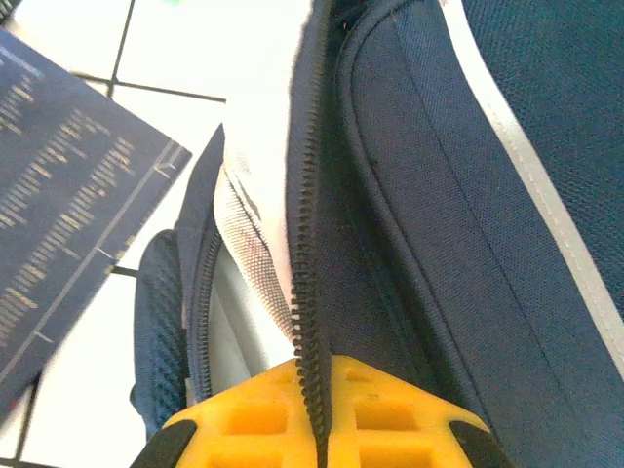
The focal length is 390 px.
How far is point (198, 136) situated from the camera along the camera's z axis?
20.6cm

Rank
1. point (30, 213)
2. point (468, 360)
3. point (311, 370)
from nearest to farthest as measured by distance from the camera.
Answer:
point (311, 370) < point (468, 360) < point (30, 213)

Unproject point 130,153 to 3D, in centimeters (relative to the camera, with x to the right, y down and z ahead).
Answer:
(-9.3, -4.3, 19.6)

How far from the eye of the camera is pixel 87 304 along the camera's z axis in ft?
0.627

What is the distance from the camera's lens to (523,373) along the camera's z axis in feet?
0.469

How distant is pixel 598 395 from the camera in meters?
0.142

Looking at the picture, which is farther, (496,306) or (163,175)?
(163,175)

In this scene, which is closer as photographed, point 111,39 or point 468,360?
point 468,360

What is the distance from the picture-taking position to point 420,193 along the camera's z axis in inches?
5.97

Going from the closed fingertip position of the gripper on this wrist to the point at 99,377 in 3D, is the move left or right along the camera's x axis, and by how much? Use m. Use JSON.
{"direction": "left", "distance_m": 0.108}

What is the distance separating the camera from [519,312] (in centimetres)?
14.5

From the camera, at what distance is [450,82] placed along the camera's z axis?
0.158 meters

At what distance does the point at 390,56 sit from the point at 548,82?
66mm

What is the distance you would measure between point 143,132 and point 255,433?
0.172m

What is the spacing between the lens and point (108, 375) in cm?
19.1

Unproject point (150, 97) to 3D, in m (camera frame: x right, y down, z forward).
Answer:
(-0.088, -0.077, 0.209)

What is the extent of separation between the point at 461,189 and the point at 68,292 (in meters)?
0.188

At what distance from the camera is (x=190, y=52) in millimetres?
212

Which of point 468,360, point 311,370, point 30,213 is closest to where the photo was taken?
point 311,370

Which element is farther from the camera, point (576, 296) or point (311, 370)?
point (576, 296)

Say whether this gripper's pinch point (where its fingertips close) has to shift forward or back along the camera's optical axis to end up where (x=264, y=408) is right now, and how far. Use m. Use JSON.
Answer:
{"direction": "back", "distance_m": 0.022}

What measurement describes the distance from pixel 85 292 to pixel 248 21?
16.8cm

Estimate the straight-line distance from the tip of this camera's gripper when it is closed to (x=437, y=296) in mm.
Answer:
68

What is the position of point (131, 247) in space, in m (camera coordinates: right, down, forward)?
(-0.093, 0.005, 0.198)

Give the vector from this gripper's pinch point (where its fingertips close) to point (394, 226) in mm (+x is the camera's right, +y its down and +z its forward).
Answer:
(30, -39, 55)

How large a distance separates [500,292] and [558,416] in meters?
0.050
